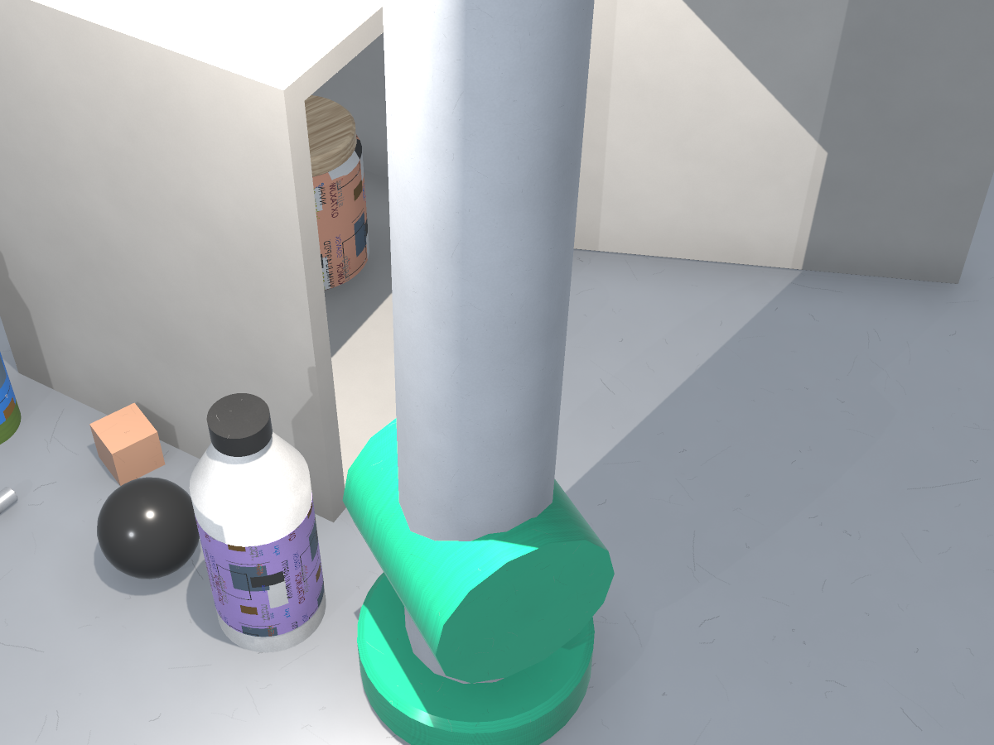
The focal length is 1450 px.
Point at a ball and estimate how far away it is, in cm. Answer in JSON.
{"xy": [147, 528], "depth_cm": 78.1}
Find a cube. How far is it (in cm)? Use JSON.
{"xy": [127, 444], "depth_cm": 85.1}
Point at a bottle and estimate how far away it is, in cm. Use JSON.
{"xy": [258, 529], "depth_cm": 71.0}
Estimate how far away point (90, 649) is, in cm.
78.6
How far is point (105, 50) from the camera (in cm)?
67.8
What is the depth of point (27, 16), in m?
0.69
